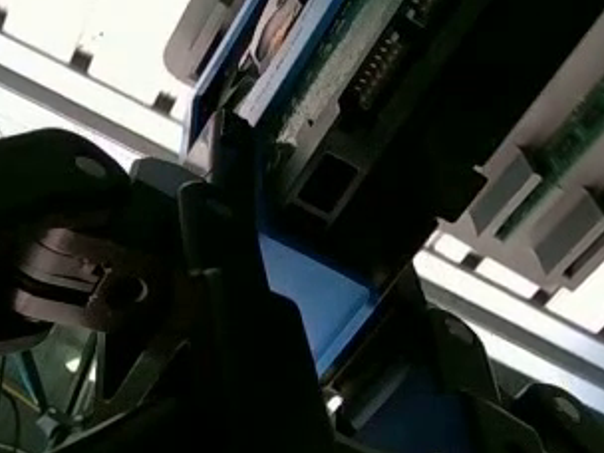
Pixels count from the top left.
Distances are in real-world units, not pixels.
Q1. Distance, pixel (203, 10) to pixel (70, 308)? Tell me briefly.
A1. Straight-line distance, pixel (203, 10) to pixel (70, 308): 0.227 m.

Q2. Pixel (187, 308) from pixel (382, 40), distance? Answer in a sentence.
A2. In the real scene, pixel (187, 308) and pixel (382, 40) are separated by 0.053 m, point to point.

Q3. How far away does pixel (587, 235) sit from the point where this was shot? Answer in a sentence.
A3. The estimated depth of pixel (587, 235) from the camera is 0.336 m.

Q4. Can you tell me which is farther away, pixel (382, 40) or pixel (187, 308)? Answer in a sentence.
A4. Measured from the camera, the farther of pixel (382, 40) and pixel (187, 308) is pixel (382, 40).

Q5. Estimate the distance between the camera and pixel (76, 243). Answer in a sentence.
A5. Pixel (76, 243) is at a depth of 0.103 m.

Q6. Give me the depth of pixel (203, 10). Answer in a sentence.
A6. Judging by eye, pixel (203, 10) is 0.312 m from the camera.

